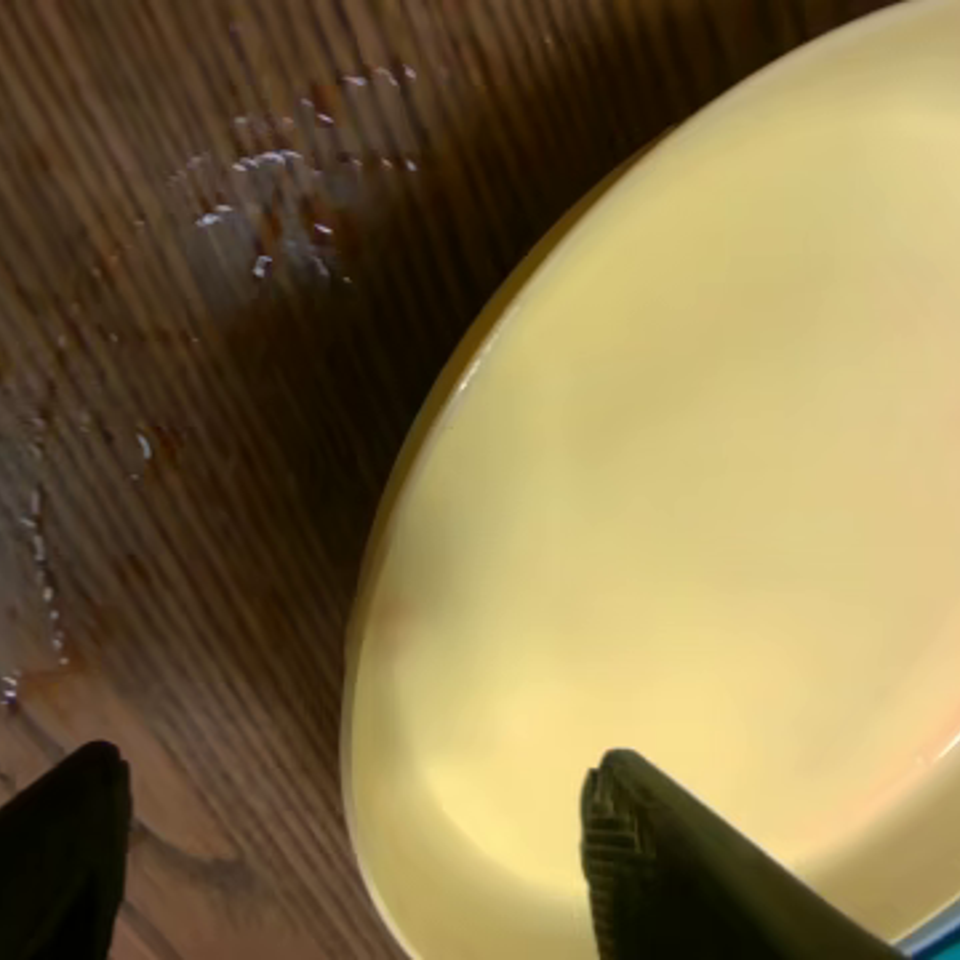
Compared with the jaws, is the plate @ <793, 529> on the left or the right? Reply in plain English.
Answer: That's right.
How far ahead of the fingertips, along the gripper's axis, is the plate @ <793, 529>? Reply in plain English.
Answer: Estimated 73 millimetres.
